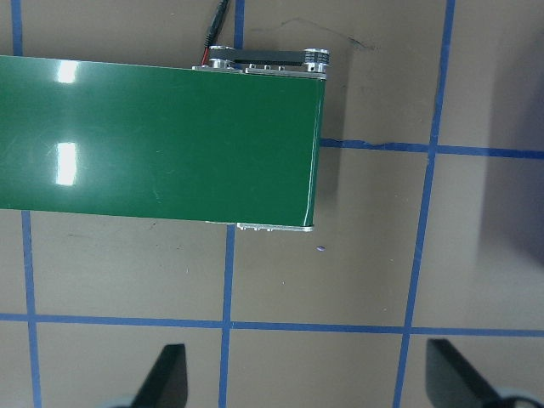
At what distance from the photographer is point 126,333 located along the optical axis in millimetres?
505

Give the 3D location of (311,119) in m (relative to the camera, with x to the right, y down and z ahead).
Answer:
(0.036, -0.084, 0.394)

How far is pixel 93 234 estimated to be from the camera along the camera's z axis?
477 mm

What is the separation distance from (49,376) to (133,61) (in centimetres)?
41.6

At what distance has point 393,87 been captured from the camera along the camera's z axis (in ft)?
1.508

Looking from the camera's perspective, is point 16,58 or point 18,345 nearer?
point 16,58

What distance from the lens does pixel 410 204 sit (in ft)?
1.604

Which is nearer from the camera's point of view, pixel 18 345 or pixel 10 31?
pixel 10 31

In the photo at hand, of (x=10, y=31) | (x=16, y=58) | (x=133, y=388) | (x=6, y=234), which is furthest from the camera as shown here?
(x=133, y=388)

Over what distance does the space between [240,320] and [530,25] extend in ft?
1.633

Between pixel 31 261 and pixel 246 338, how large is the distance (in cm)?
28.5

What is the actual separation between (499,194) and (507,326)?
0.607 ft

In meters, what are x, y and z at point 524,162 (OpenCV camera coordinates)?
(0.309, -0.050, 0.485)

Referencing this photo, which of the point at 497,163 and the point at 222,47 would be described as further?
the point at 497,163

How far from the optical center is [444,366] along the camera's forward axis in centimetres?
13.0

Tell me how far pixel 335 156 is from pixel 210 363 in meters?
0.314

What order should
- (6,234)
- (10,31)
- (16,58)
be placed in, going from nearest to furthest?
(16,58)
(10,31)
(6,234)

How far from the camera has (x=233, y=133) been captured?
0.393 m

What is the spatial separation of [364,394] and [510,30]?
19.50 inches

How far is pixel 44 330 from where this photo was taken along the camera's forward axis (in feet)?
1.638

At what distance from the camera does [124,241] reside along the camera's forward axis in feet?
1.577

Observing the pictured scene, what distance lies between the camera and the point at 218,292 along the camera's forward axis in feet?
1.638

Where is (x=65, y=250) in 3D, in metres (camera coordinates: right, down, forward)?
(-0.256, 0.057, 0.480)
